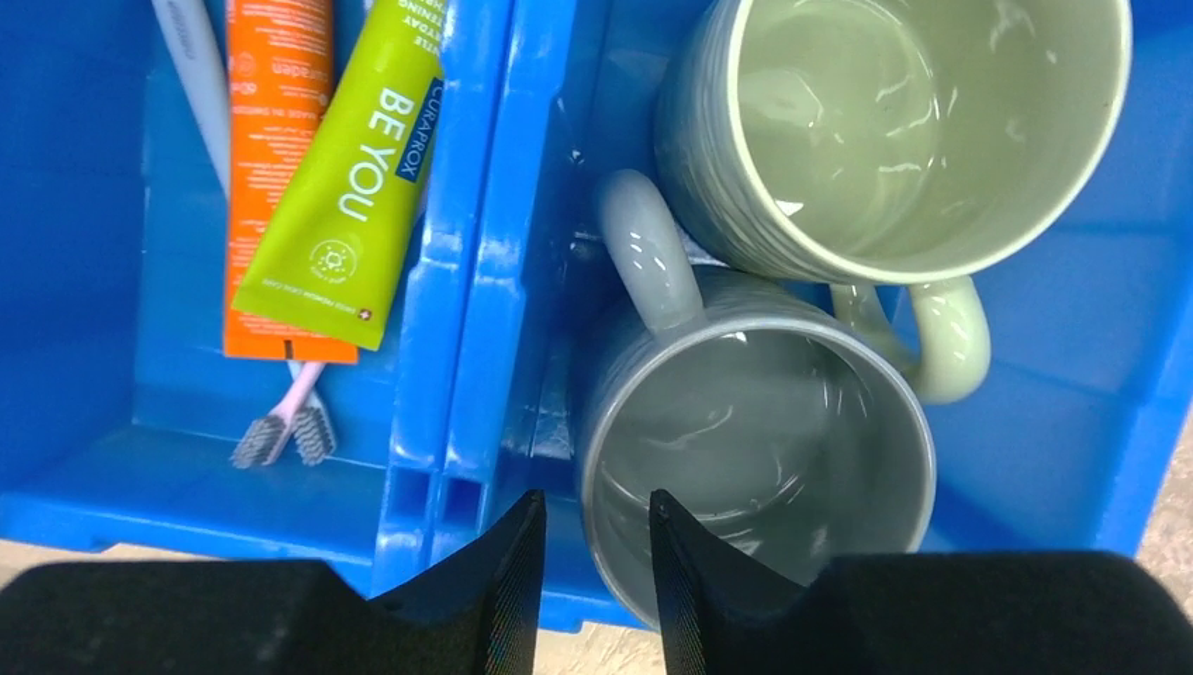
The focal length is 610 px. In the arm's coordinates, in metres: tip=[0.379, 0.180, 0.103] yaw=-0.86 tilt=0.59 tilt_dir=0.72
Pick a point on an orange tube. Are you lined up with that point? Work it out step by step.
Orange tube: at (279, 31)
Going straight down, the gripper lands at: (597, 495)
Error right in the picture ≈ -0.096 m
Error up in the picture ≈ 0.124 m
Picture right, in the arm's axes = (cos(yaw), sin(yaw)) = (cos(-0.86), sin(-0.86)) = (0.652, -0.758)
Picture up, in the arm's axes = (-sin(yaw), cos(yaw)) = (0.758, 0.652)
Move = error right · picture right + error up · picture up = -0.096 · (0.652, -0.758) + 0.124 · (0.758, 0.652) = (0.031, 0.154) m
Target = tip + move = (0.379, 0.180) + (0.031, 0.154) = (0.410, 0.334) m
Length of the move = √(0.031² + 0.154²) = 0.157 m
Lined up (within 0.02 m)? 0.157 ≥ 0.02, so no
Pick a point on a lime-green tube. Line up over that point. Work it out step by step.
Lime-green tube: at (321, 277)
Going straight down, the gripper lands at: (597, 495)
Error right in the picture ≈ -0.089 m
Error up in the picture ≈ 0.050 m
Picture right, in the arm's axes = (cos(yaw), sin(yaw)) = (cos(-0.86), sin(-0.86)) = (0.652, -0.758)
Picture up, in the arm's axes = (-sin(yaw), cos(yaw)) = (0.758, 0.652)
Move = error right · picture right + error up · picture up = -0.089 · (0.652, -0.758) + 0.050 · (0.758, 0.652) = (-0.020, 0.100) m
Target = tip + move = (0.379, 0.180) + (-0.020, 0.100) = (0.359, 0.280) m
Length of the move = √((-0.020)² + 0.100²) = 0.102 m
Lined up to begin with (within 0.02 m)? 0.102 ≥ 0.02, so no
